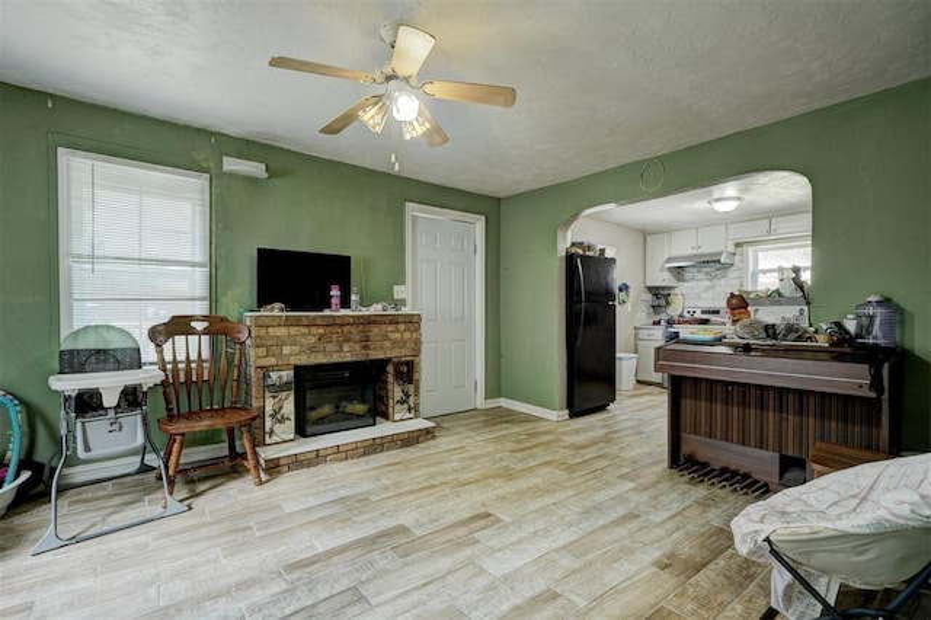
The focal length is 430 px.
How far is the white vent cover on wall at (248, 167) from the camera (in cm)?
337.1
